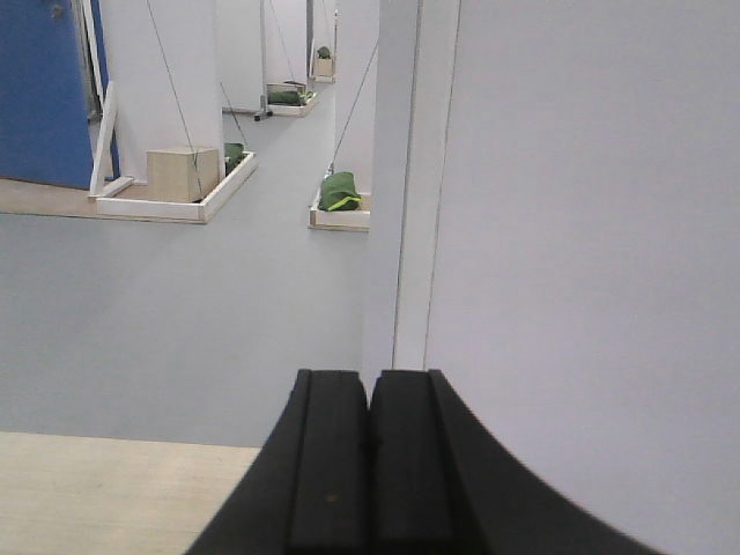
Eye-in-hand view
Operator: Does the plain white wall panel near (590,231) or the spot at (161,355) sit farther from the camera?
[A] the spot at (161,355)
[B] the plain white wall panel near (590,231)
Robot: A
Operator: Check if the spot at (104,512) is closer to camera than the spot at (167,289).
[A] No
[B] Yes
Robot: B
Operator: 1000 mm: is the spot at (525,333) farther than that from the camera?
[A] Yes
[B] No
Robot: B
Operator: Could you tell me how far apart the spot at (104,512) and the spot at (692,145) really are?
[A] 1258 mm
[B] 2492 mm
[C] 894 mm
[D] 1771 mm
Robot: A
